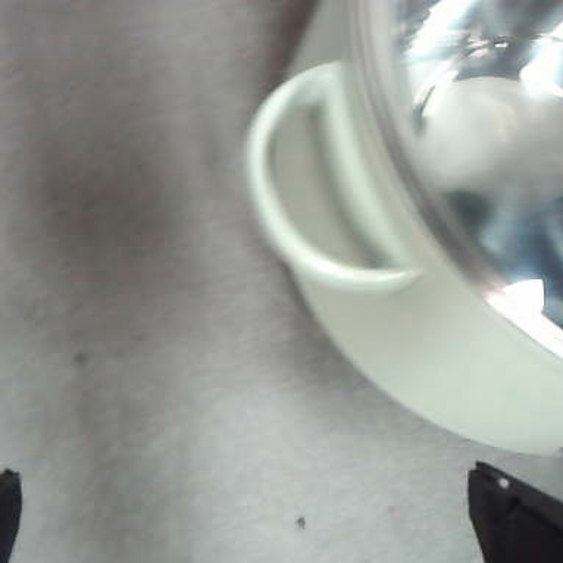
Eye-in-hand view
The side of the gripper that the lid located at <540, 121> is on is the right.
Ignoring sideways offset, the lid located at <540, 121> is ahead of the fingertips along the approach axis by 24.8 cm.
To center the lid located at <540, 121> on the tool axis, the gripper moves 15.0 cm to the right and 6.3 cm up.
